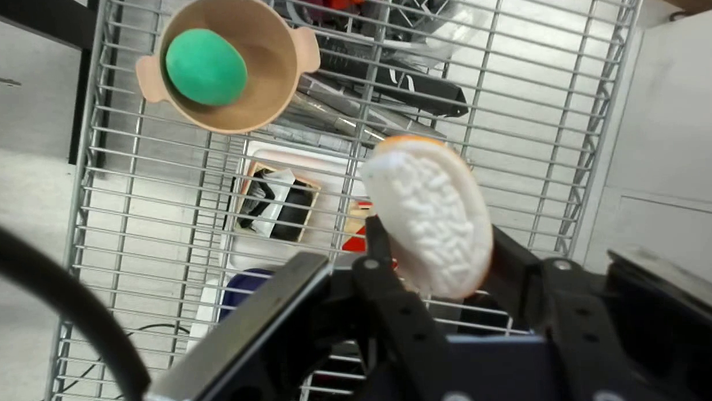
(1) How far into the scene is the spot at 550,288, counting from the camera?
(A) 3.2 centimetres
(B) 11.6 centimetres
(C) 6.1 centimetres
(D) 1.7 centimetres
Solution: B
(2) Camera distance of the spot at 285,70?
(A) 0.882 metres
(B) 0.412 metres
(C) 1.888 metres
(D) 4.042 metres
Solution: B
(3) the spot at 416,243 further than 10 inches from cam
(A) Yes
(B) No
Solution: B
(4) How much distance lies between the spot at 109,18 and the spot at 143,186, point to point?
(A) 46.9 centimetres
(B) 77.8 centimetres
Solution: B
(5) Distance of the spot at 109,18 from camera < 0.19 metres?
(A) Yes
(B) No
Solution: B
